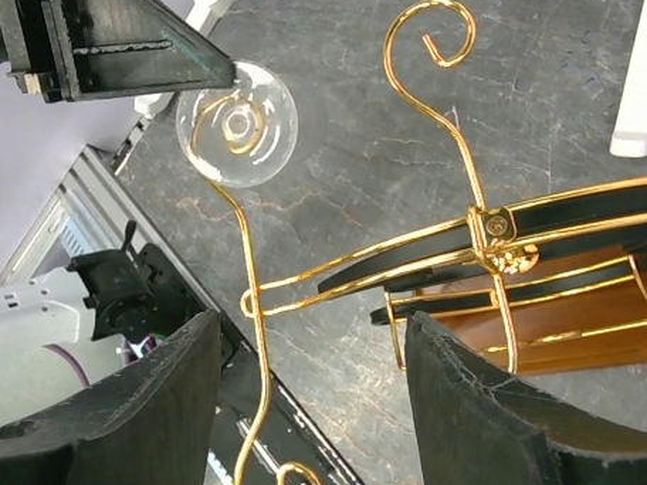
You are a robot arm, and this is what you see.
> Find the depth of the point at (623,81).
49 centimetres
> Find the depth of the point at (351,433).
54 centimetres
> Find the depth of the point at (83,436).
7 centimetres
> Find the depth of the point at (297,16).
67 centimetres
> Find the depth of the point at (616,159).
48 centimetres
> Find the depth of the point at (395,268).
25 centimetres
